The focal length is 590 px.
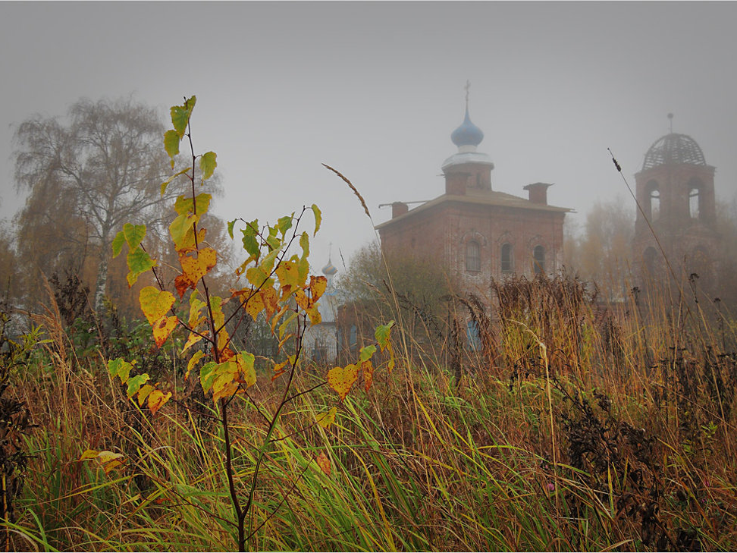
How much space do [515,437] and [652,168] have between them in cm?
2822

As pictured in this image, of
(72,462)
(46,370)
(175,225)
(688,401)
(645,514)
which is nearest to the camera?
(175,225)

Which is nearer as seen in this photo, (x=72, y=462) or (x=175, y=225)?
(x=175, y=225)

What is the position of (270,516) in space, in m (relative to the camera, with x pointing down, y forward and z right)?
(0.57, 1.40, -0.23)

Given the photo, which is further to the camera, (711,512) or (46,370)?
(46,370)

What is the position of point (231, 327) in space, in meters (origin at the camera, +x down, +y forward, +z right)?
(0.76, 8.79, -2.03)

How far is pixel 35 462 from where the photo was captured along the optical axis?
2421mm

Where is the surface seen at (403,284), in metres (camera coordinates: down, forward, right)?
(0.20, 15.02, 0.91)

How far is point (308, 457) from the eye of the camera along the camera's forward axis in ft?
6.74

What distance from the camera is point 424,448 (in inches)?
86.4

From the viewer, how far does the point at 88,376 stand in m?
2.64

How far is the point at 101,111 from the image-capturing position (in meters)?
17.8

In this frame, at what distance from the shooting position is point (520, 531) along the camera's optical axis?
1.71 meters

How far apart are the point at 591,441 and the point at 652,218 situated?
29324 mm

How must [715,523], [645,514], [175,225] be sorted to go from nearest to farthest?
[175,225]
[645,514]
[715,523]

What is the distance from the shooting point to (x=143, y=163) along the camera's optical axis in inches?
700

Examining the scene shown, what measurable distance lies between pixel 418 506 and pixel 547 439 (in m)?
0.74

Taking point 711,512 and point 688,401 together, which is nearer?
point 711,512

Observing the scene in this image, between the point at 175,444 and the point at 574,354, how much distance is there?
8.13ft

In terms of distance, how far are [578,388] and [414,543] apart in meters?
1.15

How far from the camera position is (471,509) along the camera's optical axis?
1.72 meters

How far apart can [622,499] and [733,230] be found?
2613 centimetres

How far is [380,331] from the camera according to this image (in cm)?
139
